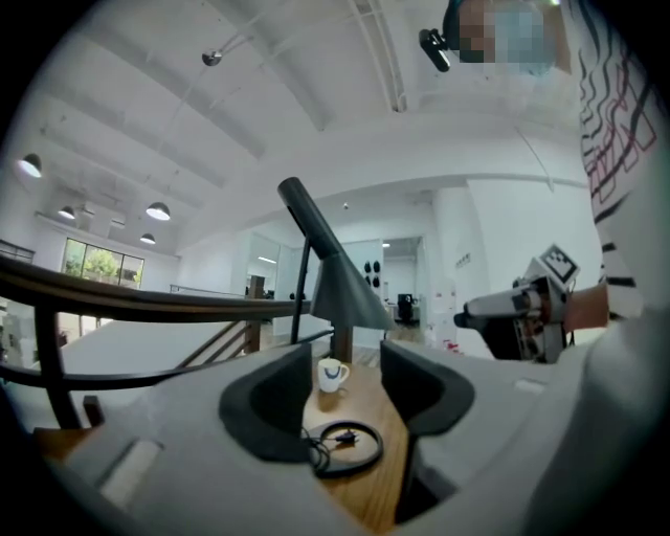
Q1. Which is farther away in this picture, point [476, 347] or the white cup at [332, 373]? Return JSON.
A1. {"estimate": "point [476, 347]"}

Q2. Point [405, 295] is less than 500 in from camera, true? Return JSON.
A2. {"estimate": true}

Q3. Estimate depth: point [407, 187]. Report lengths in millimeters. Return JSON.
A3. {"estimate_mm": 1563}

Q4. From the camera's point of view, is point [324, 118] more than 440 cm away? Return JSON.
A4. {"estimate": false}

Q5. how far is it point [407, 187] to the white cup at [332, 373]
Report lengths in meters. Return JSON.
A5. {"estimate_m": 1.801}

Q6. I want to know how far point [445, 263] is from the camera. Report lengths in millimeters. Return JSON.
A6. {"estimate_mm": 2630}

